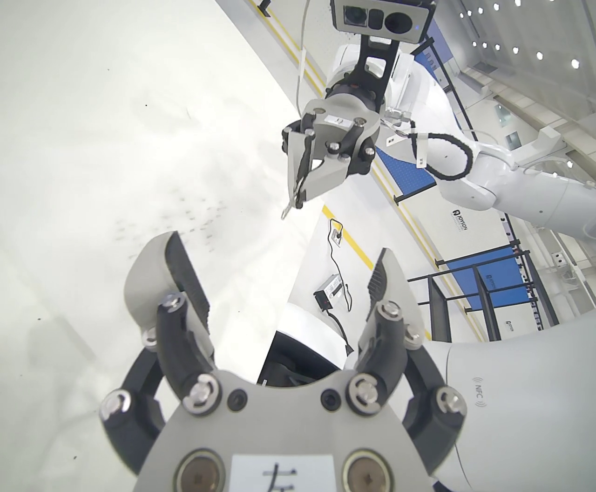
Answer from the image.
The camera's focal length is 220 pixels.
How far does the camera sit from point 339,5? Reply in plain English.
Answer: About 13.8cm.
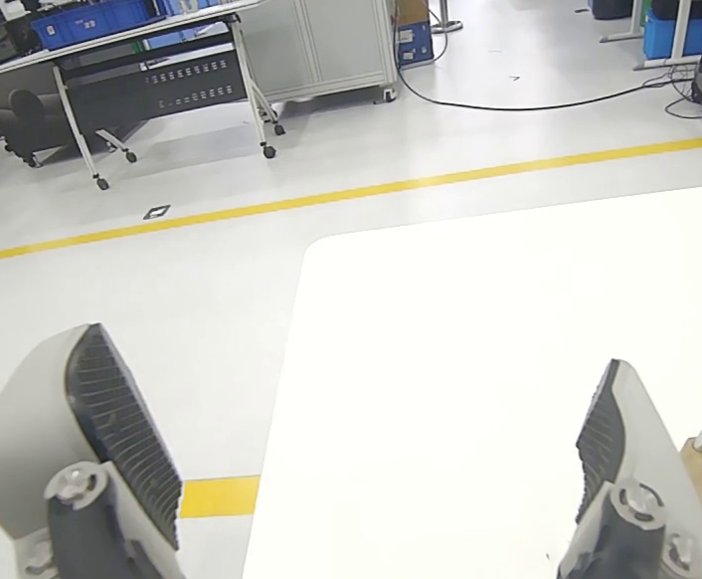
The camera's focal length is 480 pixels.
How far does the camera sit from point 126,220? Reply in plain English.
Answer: About 256.5cm.
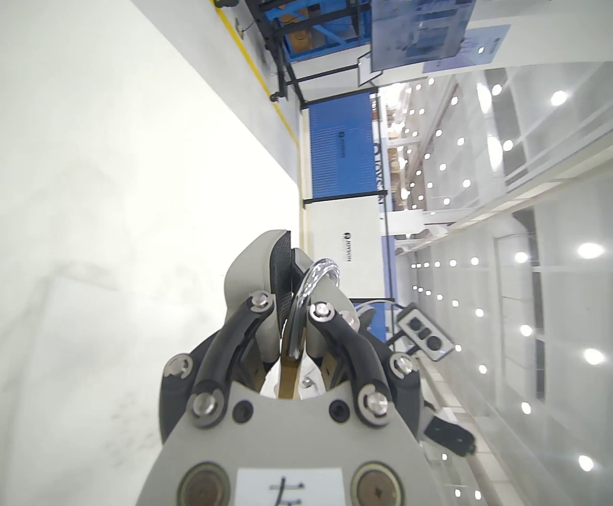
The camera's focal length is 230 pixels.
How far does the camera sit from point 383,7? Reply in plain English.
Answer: About 166.8cm.
